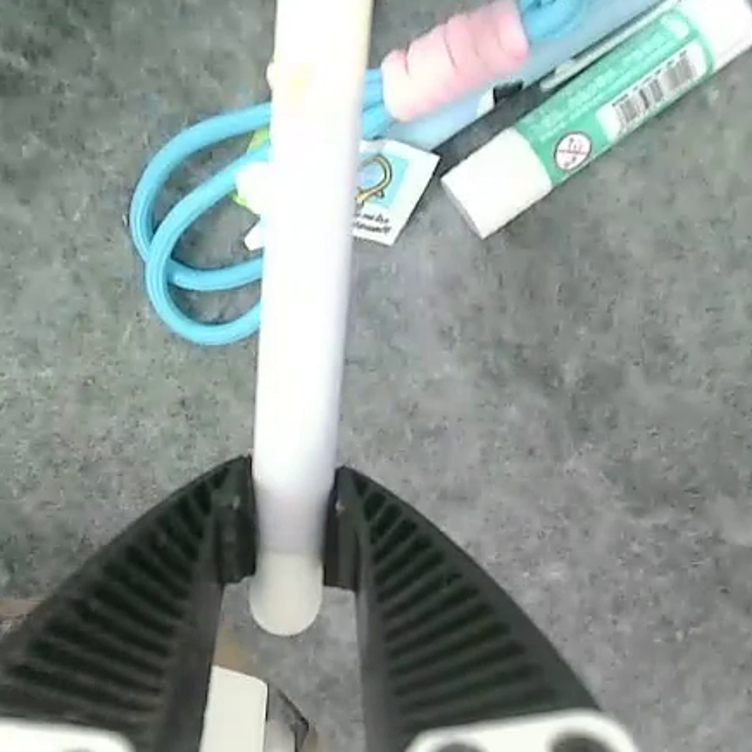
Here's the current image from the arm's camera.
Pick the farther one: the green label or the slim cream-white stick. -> The green label
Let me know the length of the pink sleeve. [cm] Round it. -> 3cm
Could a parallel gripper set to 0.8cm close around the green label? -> No
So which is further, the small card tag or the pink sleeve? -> The small card tag
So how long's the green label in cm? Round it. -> 5cm
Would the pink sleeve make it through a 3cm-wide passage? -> Yes
